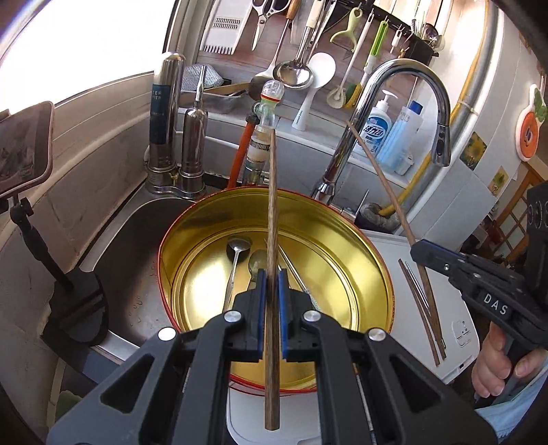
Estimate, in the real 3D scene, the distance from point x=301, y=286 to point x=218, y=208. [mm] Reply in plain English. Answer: Going straight from point x=301, y=286 to point x=218, y=208 covers 163 millimeters.
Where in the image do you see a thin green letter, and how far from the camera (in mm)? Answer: This photo doesn't show any thin green letter.
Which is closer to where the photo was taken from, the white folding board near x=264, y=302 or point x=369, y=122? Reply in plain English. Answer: I don't see a white folding board.
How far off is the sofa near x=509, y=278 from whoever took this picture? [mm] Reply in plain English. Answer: I can't answer that: there isn't a sofa in the photo.
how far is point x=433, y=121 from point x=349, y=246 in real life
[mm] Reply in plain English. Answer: Measured point to point, point x=349, y=246 and point x=433, y=121 are 447 millimeters apart.
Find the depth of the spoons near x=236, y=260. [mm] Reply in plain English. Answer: The spoons near x=236, y=260 is at a depth of 285 millimeters.
